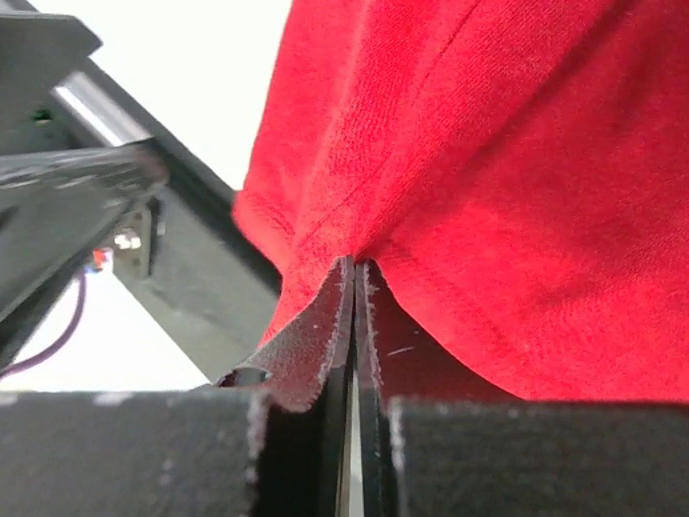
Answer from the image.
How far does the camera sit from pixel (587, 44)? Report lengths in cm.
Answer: approximately 15.3cm
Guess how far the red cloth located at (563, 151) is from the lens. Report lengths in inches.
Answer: approximately 6.7in
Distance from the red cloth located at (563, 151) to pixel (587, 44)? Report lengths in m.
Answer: approximately 0.033m
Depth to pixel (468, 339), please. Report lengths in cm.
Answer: approximately 19.7cm
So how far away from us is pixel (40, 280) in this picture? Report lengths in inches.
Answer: approximately 5.7in
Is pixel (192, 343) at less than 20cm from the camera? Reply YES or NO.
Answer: NO
